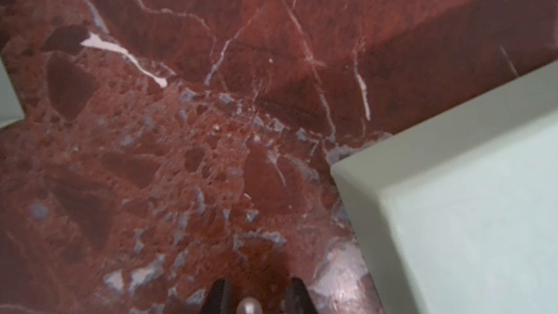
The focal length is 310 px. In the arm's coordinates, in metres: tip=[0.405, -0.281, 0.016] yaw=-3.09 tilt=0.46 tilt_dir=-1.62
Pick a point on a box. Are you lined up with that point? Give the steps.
Box: pixel (528, 210)
Going straight down, the gripper lands at: (258, 291)
Error right in the picture ≈ 0.053 m
Error up in the picture ≈ 0.032 m
Picture right, in the arm's axes = (cos(yaw), sin(yaw)) = (cos(-3.09), sin(-3.09)) = (-0.999, -0.052)
Picture up, in the arm's axes = (-sin(yaw), cos(yaw)) = (0.052, -0.999)
Move = error right × picture right + error up × picture up = 0.053 × (-0.999, -0.052) + 0.032 × (0.052, -0.999) = (-0.051, -0.035) m
Goal = tip + move = (0.405, -0.281) + (-0.051, -0.035) = (0.354, -0.316) m
Length of the move = √((-0.051)² + (-0.035)²) = 0.062 m
Lined up (within 0.02 m)? 0.062 ≥ 0.02, so no
